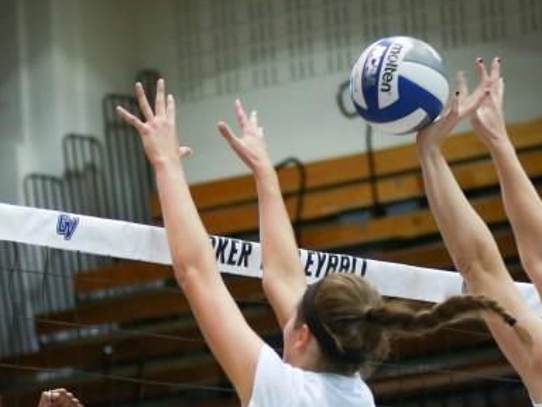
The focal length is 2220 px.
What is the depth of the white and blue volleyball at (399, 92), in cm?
609.8
